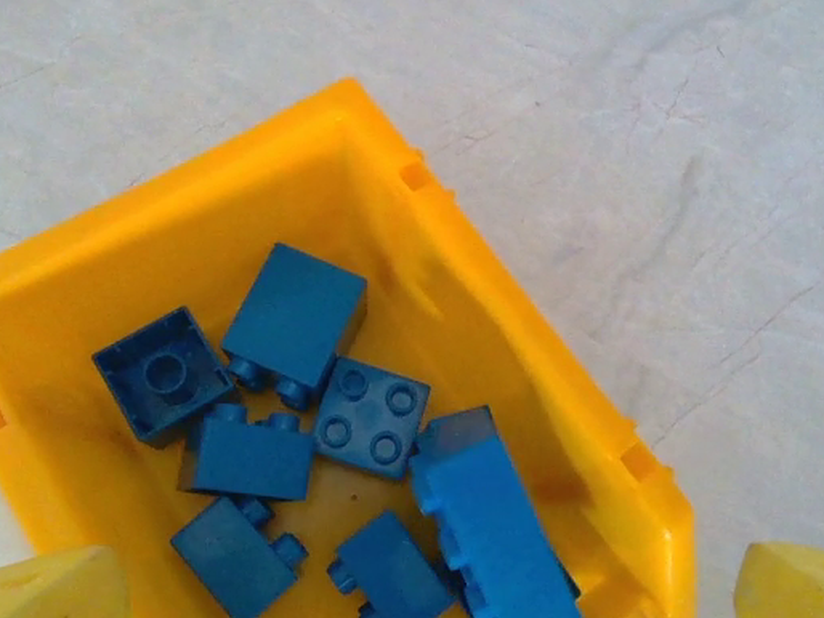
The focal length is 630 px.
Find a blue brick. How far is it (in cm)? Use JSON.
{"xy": [165, 375], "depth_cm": 19.4}
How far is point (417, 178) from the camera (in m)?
0.162
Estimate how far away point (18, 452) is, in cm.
13.2
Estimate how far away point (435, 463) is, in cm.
15.1
